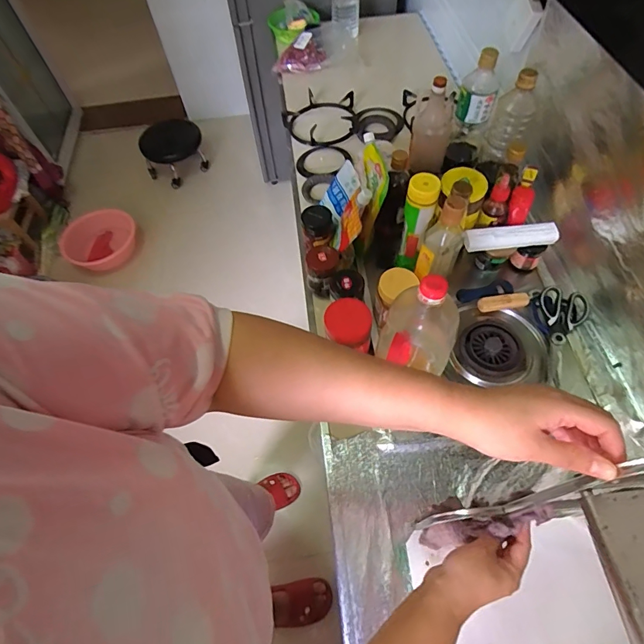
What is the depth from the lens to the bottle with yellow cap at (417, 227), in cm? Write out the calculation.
Edges: (427, 172), (405, 268)
Physical size across the view: about 18.3 cm
Size in pixels = sqrt((427 - 405)^2 + (268 - 172)^2) = 98 px
Focal length: about 410 px
Distance = focal length * physical size / size in pixels = 410 * 18.3 / 98 = 76.6 cm
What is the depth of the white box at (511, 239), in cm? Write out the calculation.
Edges: (463, 241), (559, 233)
Physical size across the view: about 18.6 cm
Size in pixels = sqrt((559 - 463)^2 + (241 - 233)^2) = 96 px
Distance = focal length * physical size / size in pixels = 410 * 18.6 / 96 = 79.4 cm
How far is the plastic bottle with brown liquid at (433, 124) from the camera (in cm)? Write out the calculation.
Edges: (438, 75), (426, 172)
Physical size across the view: about 22.4 cm
Size in pixels = sqrt((438 - 426)^2 + (172 - 75)^2) = 98 px
Distance = focal length * physical size / size in pixels = 410 * 22.4 / 98 = 93.7 cm
